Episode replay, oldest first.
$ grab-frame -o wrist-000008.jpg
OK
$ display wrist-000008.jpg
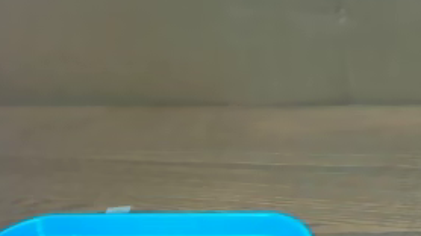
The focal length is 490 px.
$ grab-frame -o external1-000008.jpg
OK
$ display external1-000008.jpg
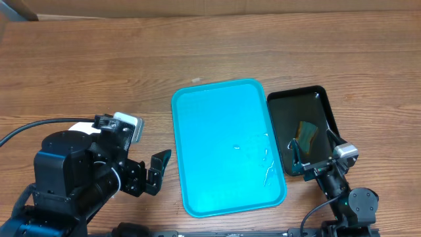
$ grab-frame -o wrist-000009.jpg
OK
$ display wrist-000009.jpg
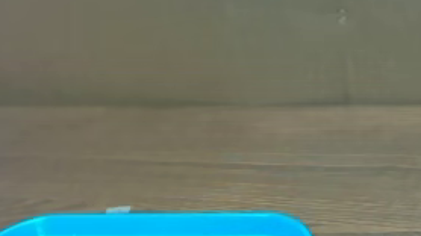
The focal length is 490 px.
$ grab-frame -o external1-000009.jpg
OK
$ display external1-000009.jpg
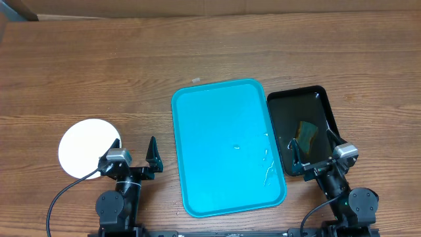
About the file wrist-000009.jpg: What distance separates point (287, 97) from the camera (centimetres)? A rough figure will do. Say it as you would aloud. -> sixty-seven centimetres
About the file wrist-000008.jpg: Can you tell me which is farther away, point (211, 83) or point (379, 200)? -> point (211, 83)
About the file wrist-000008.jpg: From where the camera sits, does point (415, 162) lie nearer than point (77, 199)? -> yes
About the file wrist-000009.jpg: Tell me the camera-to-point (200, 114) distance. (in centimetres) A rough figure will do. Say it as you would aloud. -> seventy centimetres
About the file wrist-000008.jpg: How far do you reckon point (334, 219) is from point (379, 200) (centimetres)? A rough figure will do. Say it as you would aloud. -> five centimetres
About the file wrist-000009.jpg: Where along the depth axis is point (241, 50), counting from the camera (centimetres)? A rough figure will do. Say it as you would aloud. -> sixty-seven centimetres
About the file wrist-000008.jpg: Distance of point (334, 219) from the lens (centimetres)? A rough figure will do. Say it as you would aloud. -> forty-one centimetres
